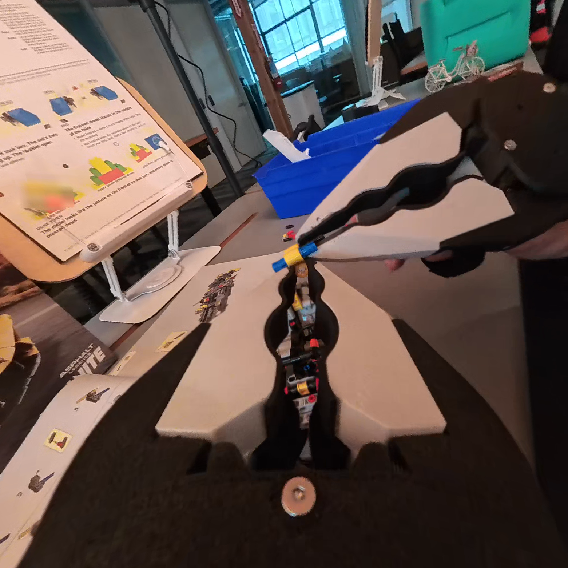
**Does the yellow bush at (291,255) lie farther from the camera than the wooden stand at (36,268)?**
no

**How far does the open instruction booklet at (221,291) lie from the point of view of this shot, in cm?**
46.4 cm

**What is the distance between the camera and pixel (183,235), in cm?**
323.4 cm

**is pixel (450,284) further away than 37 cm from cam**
no

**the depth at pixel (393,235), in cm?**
13.5 cm

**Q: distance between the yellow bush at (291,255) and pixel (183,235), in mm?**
3297 mm

